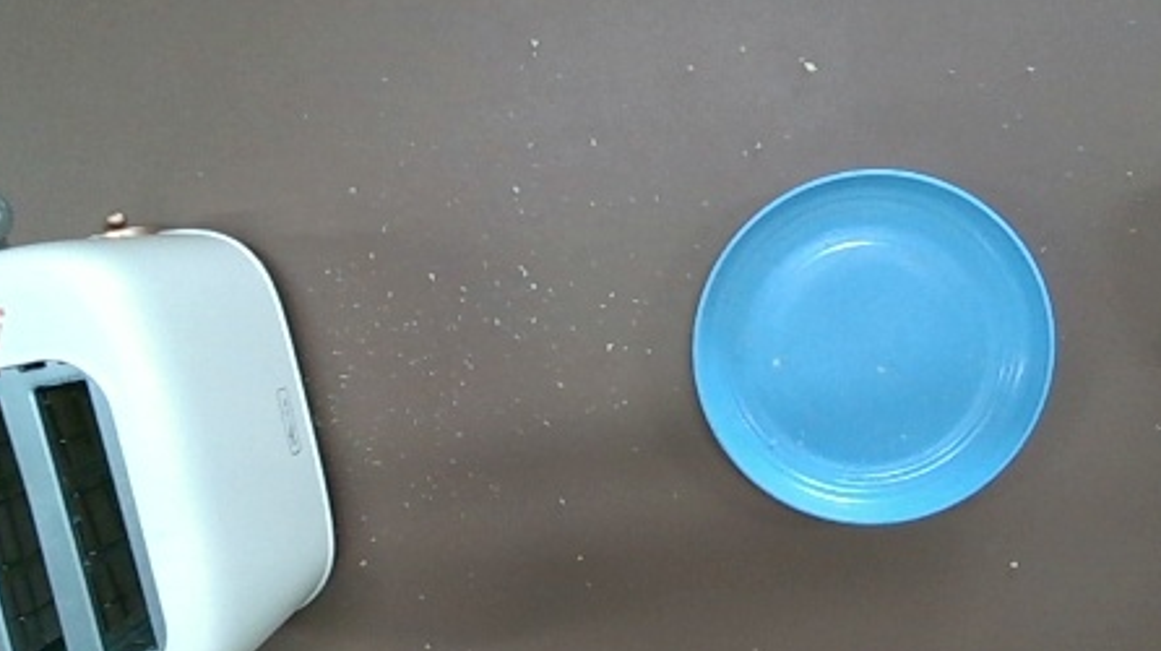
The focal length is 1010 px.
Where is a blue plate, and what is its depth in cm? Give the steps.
Position in the image: (873, 350)
Edge pixels: (693, 346), (1052, 346)
Span in the image = 1052 - 693 = 359 px
Real span ~ 19.8 cm
Depth = focal length * real span / span in the image = 1010 * 19.8 / 359 = 55.7 cm
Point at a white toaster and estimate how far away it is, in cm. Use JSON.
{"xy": [97, 415], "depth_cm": 43.4}
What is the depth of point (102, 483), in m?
0.465
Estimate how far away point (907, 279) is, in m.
0.567
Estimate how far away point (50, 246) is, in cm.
44.0
